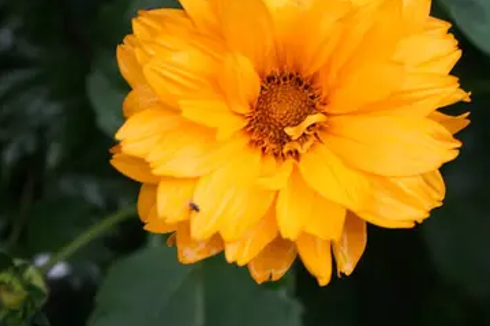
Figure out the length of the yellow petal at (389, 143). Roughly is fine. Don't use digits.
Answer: three centimetres
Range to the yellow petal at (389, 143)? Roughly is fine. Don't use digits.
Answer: twenty-eight centimetres
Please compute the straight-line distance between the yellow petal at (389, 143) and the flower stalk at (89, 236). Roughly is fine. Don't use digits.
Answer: seven centimetres
